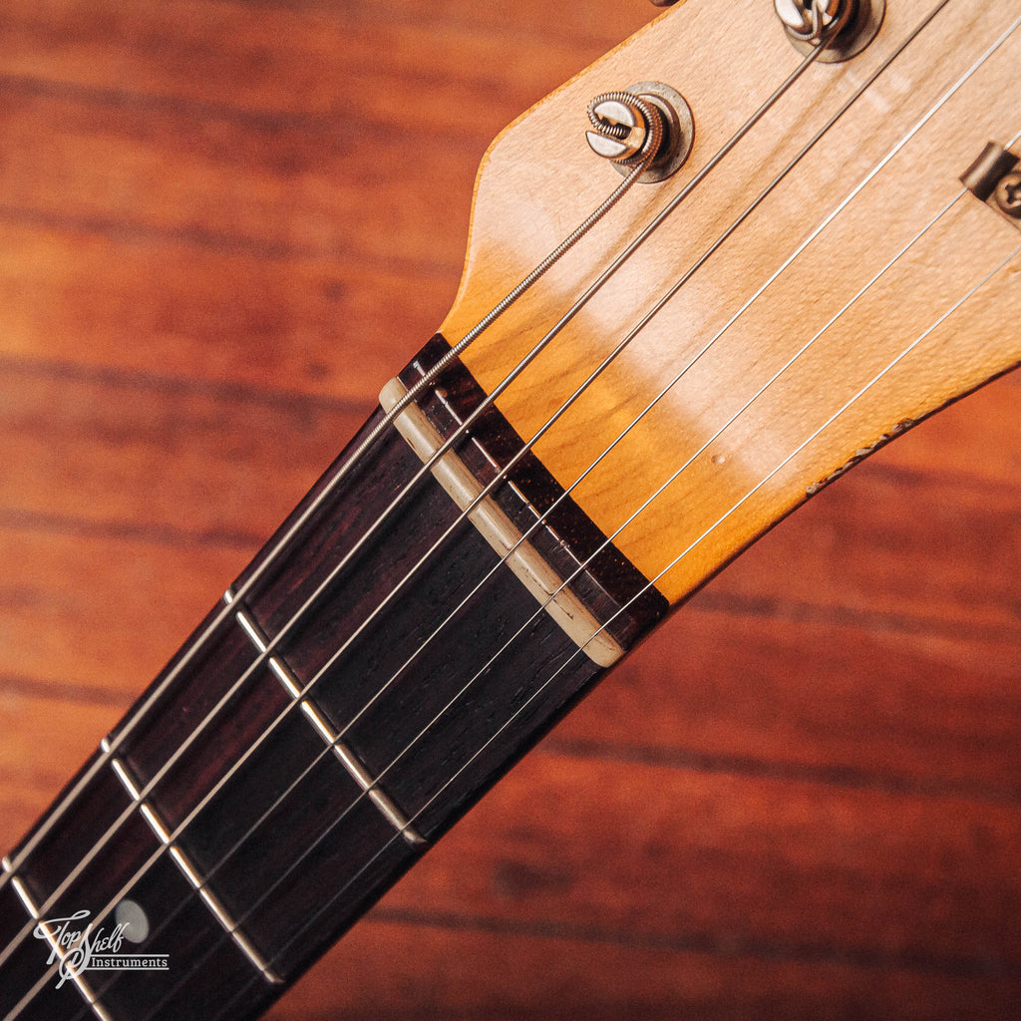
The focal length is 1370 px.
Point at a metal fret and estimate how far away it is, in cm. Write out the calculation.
Location: (326, 730)
Opposite edges: (223, 593), (416, 845)
Apparent size = sqrt((416 - 223)**2 + (845 - 593)**2) = 317 px
Physical size ~ 4.2 cm
Depth = focal length * physical size / apparent size = 1370 * 4.2 / 317 = 18.2 cm
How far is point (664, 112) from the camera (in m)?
0.15
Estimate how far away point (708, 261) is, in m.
0.16
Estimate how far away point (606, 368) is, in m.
0.16
